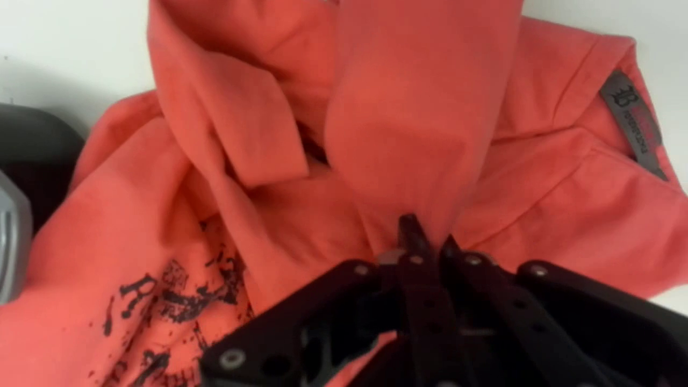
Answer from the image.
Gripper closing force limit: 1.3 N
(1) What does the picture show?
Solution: A black robotic gripper is pinching a crumpled red garment with a dark print, lying on a white surface.
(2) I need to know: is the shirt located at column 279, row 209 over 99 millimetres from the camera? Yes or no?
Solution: Yes.
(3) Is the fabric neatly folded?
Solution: No, it's crumpled.
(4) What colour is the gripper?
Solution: The gripper is black.
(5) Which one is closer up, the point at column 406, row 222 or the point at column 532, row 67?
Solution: The point at column 406, row 222.
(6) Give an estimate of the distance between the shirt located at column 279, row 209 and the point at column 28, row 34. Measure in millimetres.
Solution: Around 197 millimetres.
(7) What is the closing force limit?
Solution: The gripper's closing force limit is 1.3 N.
